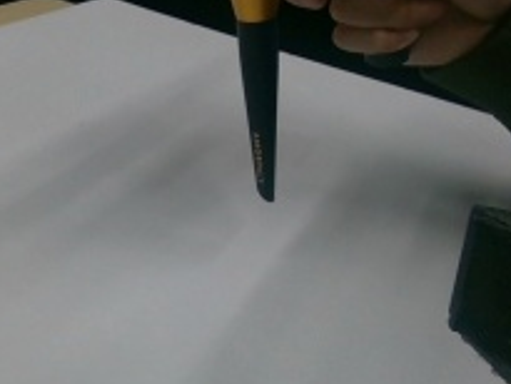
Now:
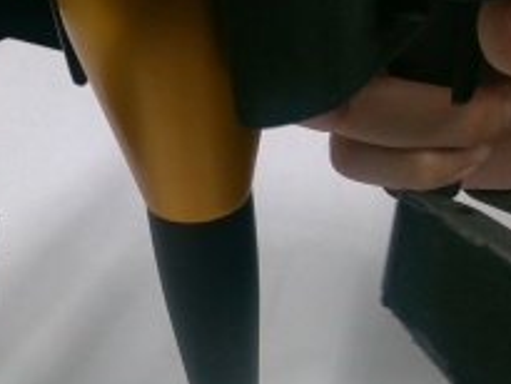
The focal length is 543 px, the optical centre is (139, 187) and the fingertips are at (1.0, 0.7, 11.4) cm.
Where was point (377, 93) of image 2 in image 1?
out of view
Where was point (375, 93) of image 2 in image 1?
out of view
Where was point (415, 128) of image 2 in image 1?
[371, 16]
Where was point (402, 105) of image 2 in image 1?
[365, 3]
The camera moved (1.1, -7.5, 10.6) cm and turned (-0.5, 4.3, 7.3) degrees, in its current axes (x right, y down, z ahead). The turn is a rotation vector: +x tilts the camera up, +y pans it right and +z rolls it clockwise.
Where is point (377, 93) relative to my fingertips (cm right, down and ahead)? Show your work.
Match in image 1: out of view, so can't triangulate
Depth ≈ 13.1 cm
Right of the camera = (x − centre x) × depth / focal length = (377 − 139) × 13.1 / 543 = 5.7 cm
Down from the camera = (y − centre y) × depth / focal length = (93 − 187) × 13.1 / 543 = -2.3 cm
Offset = (right, down, depth) − fingertips = (5.7, -2.3, 13.1) − (1.0, 0.7, 11.4) = (4.7, -3.0, 1.7) cm
Would the fingertips close on that exact spot? no
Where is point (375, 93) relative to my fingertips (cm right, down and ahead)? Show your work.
Match in image 1: out of view, so can't triangulate
Depth ≈ 13.1 cm
Right of the camera = (x − centre x) × depth / focal length = (375 − 139) × 13.1 / 543 = 5.7 cm
Down from the camera = (y − centre y) × depth / focal length = (93 − 187) × 13.1 / 543 = -2.3 cm
Offset = (right, down, depth) − fingertips = (5.7, -2.3, 13.1) − (1.0, 0.7, 11.4) = (4.7, -3.0, 1.7) cm
Would the fingertips close on that exact spot? no
